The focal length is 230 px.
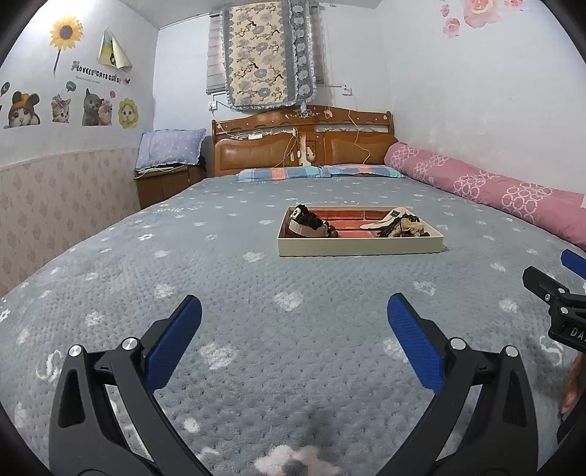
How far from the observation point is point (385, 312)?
247 millimetres

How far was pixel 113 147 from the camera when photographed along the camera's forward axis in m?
1.323

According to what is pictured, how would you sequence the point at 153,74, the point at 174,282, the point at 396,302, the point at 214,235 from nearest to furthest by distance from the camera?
1. the point at 396,302
2. the point at 174,282
3. the point at 214,235
4. the point at 153,74

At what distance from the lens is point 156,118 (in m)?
1.880

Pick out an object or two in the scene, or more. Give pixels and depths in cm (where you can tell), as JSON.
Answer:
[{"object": "wooden headboard", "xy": [304, 143], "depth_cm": 192.6}, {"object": "flat tray", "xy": [361, 246], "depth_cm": 39.1}, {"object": "long pink bolster", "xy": [487, 185]}]

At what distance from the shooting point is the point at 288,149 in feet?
6.267

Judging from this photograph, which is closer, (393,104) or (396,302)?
(396,302)

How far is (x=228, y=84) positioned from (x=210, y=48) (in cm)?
55.8

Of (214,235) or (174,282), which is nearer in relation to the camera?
(174,282)

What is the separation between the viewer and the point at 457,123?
1056 mm

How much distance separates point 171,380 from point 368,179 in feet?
4.994

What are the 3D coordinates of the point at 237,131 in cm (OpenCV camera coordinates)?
(-53.1, -97.0, 196.1)

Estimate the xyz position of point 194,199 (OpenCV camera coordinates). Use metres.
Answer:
(-0.476, -0.166, 1.020)

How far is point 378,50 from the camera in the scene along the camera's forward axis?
168.6cm

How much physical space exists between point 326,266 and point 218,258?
7.67 inches

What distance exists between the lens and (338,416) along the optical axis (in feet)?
0.413

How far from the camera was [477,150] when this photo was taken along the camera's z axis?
3.086 ft

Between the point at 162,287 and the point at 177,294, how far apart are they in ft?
0.128
